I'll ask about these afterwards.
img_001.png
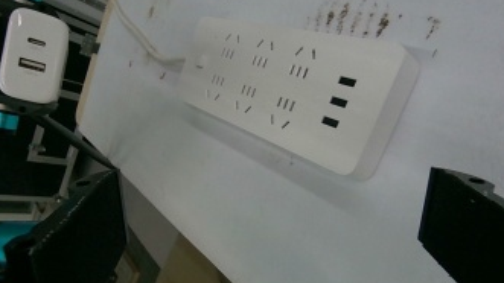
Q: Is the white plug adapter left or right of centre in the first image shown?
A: left
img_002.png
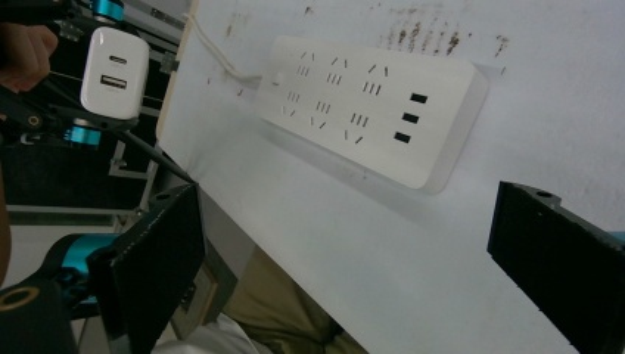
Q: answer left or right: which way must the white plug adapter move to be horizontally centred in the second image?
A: right
